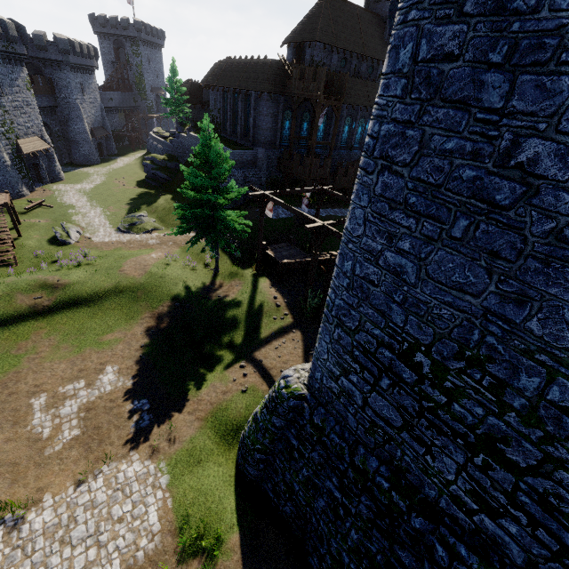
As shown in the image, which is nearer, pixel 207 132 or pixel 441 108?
pixel 441 108

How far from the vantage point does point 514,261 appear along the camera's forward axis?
3.80 m

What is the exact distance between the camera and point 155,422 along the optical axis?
42.2 ft

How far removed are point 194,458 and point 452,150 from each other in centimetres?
1339

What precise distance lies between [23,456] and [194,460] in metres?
6.67

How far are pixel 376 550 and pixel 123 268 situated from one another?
22.7m

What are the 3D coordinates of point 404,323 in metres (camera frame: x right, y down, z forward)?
(2.28, 0.74, 5.42)

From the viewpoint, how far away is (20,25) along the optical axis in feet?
107

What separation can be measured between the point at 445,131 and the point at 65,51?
5988 cm

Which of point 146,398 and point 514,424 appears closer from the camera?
point 514,424

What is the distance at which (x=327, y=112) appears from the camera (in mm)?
38219

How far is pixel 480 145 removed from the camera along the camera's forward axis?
3.78 meters

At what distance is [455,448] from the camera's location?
17.1 feet

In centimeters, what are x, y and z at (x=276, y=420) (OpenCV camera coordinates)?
(-27, 441, 925)

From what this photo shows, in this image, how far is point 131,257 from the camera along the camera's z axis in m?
24.5

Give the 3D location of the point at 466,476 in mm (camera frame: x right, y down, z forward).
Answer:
(3315, 3510, 5188)

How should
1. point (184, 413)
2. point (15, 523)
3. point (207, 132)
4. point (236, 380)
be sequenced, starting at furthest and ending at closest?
1. point (207, 132)
2. point (236, 380)
3. point (184, 413)
4. point (15, 523)

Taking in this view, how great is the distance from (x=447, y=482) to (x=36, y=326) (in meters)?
21.9

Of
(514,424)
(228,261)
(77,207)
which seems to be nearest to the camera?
(514,424)

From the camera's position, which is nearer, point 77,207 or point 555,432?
point 555,432

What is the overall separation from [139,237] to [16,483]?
22.6m

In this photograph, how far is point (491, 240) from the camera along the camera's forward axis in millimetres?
3953

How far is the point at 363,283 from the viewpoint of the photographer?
5.98m
